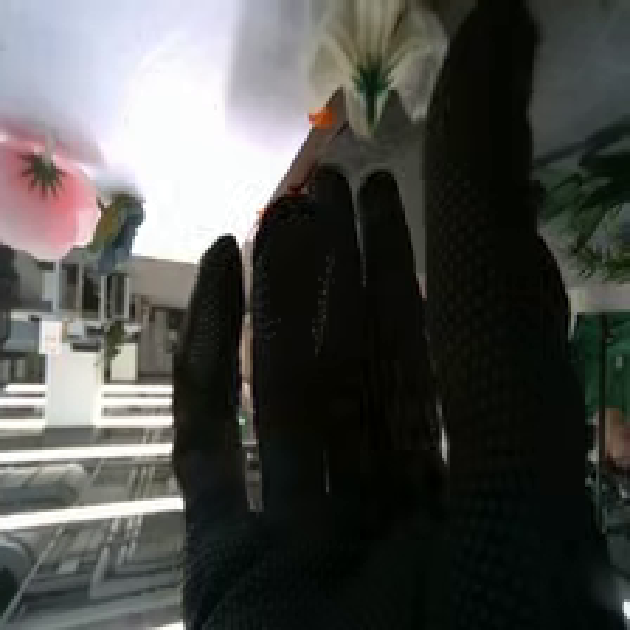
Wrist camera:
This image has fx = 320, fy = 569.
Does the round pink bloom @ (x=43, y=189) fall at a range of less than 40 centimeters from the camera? yes
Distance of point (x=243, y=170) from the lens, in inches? 8.3
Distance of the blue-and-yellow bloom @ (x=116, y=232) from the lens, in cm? 23.6
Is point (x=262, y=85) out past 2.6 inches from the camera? yes
